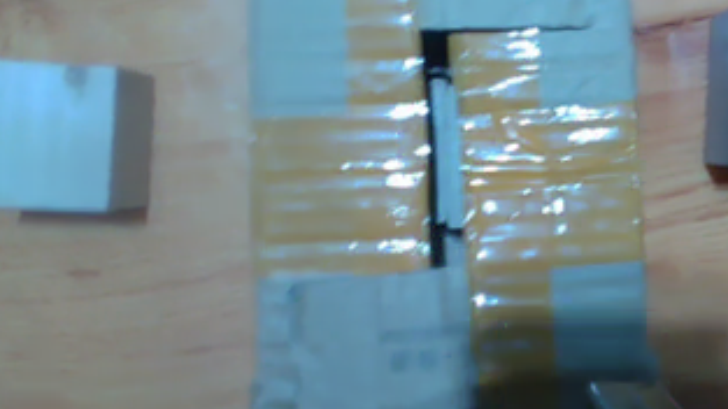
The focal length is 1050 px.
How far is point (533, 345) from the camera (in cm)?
29.6
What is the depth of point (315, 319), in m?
0.29
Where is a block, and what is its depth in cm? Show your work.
Location: (56, 115)
Edges: (55, 209), (64, 66)
Size in the image = √((64 − 55)² + (209 − 66)²) = 143 px
Physical size ≈ 5.0 cm
Depth = focal length × physical size ÷ size in the image = 1050 × 5.0 ÷ 143 = 36.7 cm
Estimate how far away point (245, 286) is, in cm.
41.1
